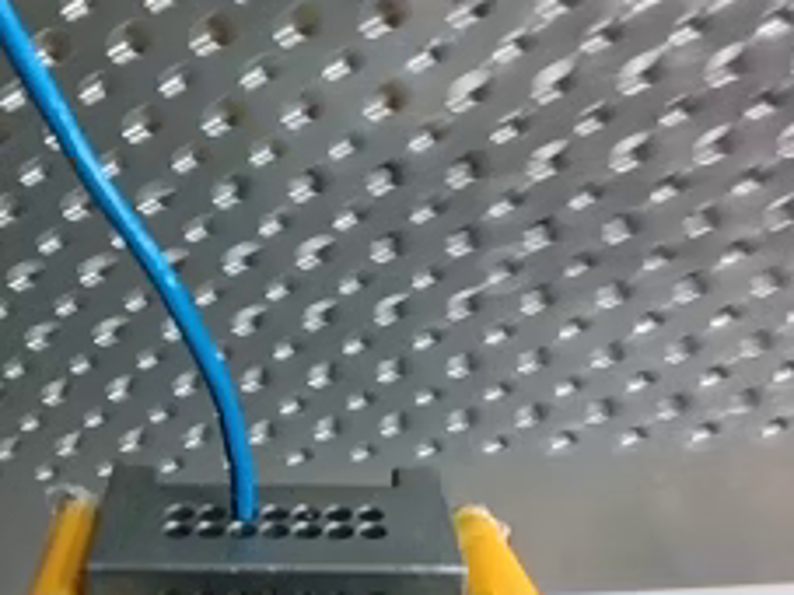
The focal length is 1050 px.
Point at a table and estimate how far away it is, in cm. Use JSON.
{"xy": [652, 197], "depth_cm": 26.8}
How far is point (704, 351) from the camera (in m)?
0.29
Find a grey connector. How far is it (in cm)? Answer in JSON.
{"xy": [267, 554], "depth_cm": 11.6}
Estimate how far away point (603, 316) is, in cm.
28.9
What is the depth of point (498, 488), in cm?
32.7
